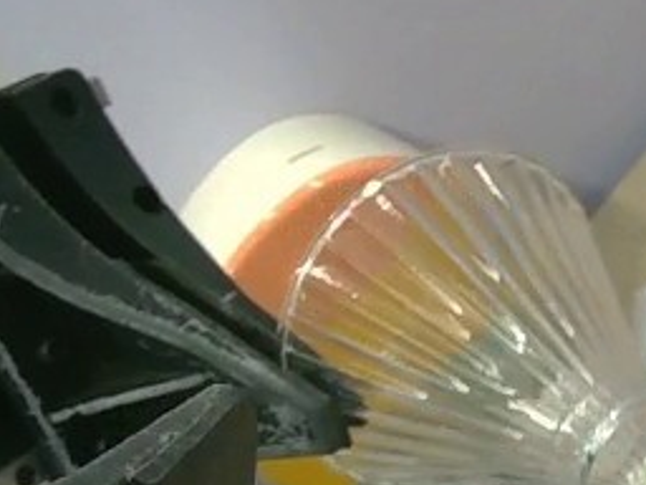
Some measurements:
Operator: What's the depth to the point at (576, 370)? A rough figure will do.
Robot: 23 cm
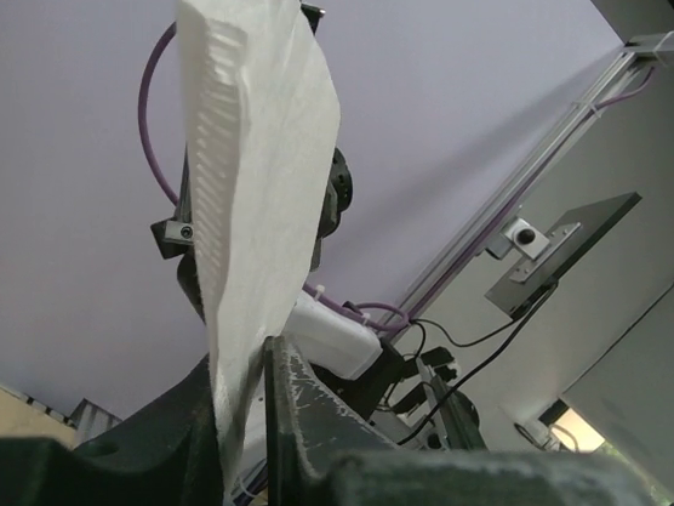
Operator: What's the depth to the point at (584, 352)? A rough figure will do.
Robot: 297 cm
